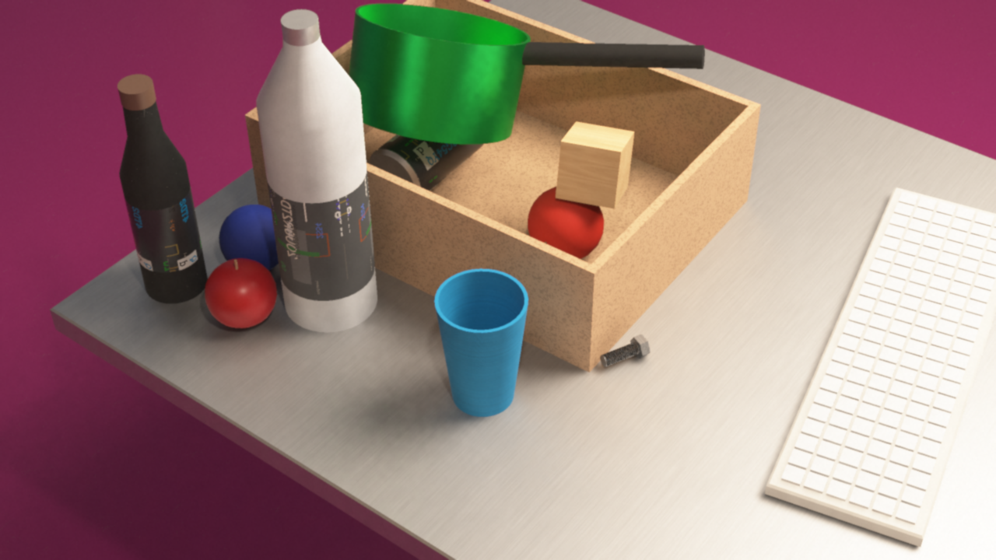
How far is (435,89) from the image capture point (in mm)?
1335

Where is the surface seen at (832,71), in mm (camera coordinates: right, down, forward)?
(633, -395, 2750)

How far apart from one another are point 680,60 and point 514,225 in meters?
0.244

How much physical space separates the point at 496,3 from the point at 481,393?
0.687 m

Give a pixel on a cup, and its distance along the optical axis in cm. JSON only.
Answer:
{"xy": [482, 351], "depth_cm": 120.8}

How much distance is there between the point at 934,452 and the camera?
4.003ft

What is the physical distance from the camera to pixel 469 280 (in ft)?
4.098

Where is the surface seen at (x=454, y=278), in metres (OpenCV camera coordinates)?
(-0.037, -0.002, 1.239)

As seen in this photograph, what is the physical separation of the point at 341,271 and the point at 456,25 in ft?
1.043

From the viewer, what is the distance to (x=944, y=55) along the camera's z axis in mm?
2787

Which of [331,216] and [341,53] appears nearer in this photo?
[331,216]

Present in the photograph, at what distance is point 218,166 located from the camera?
254.4 centimetres

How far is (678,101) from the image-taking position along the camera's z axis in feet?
4.800

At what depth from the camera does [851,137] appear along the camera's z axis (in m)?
1.575

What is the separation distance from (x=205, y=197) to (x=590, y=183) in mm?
1272

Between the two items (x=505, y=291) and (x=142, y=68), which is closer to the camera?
(x=505, y=291)

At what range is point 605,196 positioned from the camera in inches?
53.24

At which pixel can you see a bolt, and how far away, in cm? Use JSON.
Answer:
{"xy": [627, 351], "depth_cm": 131.5}
